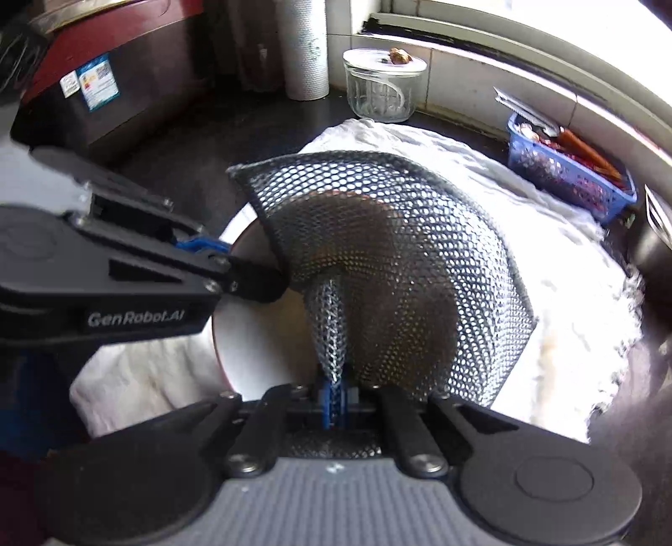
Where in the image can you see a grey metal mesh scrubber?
(391, 261)

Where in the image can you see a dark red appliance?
[105, 84]

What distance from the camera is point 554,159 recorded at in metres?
0.237

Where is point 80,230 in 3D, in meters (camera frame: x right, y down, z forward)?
(-0.074, -0.019, 0.067)

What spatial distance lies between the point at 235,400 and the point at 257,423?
0.016 meters

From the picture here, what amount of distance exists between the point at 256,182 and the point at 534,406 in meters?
0.193

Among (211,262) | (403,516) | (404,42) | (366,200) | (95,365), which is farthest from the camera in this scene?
(404,42)

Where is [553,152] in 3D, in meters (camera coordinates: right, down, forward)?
(0.215, -0.143, 0.231)

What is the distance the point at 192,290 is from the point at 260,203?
3.6cm

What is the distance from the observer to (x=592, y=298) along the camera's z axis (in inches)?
7.76

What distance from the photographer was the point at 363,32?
1.159 ft

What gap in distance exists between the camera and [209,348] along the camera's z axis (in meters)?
0.192

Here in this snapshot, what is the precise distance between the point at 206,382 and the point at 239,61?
0.537m

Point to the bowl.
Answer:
(252,353)

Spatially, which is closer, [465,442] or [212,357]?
[465,442]

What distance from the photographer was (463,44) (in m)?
0.309

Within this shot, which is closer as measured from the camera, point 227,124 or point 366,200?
point 366,200

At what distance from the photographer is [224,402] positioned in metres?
0.081

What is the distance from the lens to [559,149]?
10.16 inches

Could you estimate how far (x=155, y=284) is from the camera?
8.2cm
